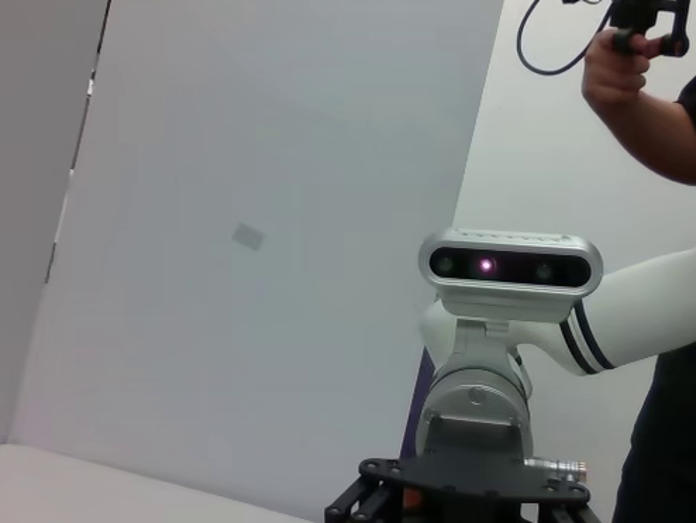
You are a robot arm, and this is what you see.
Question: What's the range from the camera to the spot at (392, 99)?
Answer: ~35.0 in

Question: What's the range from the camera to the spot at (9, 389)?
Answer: ~35.1 in

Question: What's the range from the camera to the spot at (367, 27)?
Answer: ~35.1 in

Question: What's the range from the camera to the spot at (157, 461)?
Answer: ~35.5 in

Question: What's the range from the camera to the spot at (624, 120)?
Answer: ~38.4 in

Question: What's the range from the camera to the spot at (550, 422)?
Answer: ~74.3 in

